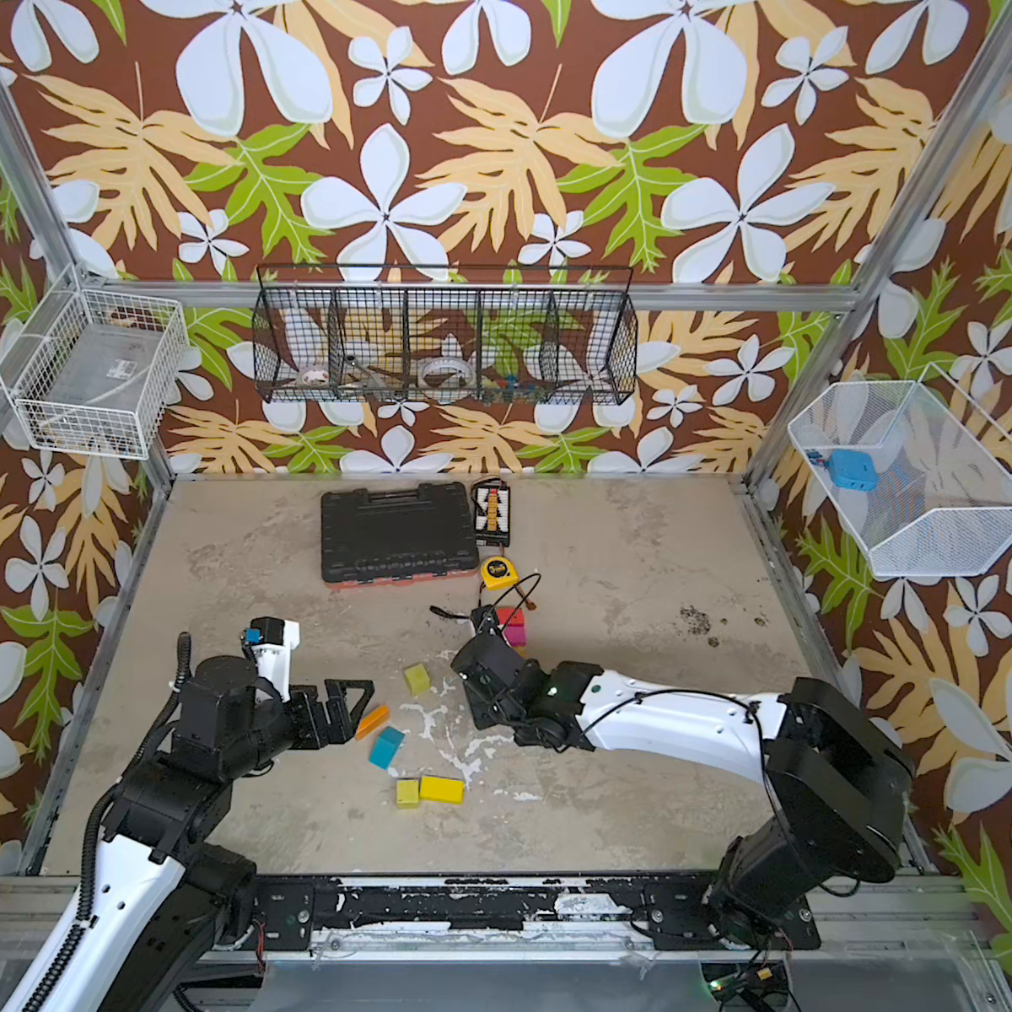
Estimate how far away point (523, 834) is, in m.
0.820
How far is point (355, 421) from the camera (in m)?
1.173
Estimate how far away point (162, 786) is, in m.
0.531
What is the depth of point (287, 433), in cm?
119.0
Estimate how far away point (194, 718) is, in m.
0.548
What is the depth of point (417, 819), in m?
0.830
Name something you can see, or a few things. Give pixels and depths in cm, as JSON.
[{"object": "lime cube block", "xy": [417, 677], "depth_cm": 93.6}, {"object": "yellow rectangular block", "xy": [448, 790], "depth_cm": 84.4}, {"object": "black base rail", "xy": [661, 912], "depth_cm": 75.6}, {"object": "small black bit holder", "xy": [491, 497], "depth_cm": 116.8}, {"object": "teal block", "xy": [387, 744], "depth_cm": 87.1}, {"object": "black tool case", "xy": [424, 535], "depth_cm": 109.2}]
